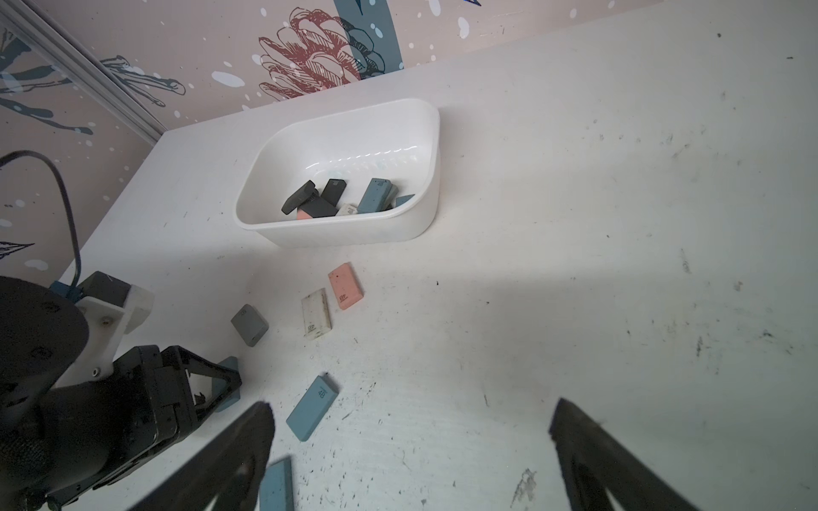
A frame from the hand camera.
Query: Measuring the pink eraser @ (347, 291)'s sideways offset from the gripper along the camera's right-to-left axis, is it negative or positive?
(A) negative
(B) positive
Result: B
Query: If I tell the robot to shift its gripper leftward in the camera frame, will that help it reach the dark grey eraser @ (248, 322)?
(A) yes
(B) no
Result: A
